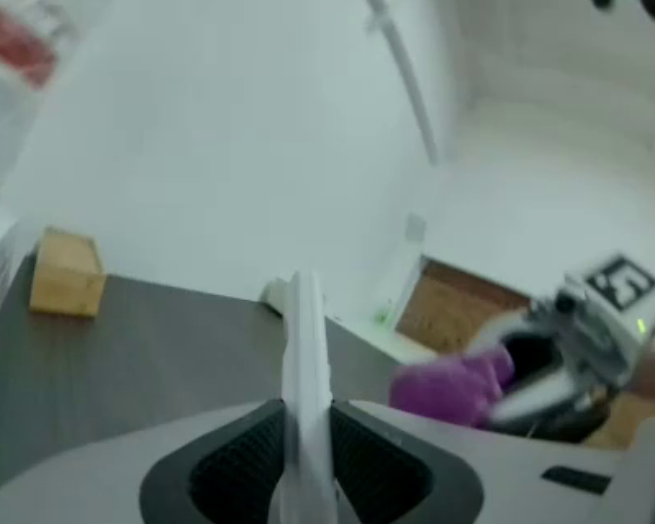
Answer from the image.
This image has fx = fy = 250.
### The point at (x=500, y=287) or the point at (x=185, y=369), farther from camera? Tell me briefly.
The more distant is the point at (x=500, y=287).

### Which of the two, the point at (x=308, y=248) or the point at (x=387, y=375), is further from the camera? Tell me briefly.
The farther one is the point at (x=308, y=248).

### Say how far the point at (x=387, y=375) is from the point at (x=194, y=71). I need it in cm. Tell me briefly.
approx 104 cm

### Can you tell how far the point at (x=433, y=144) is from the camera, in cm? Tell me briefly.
Its depth is about 161 cm.

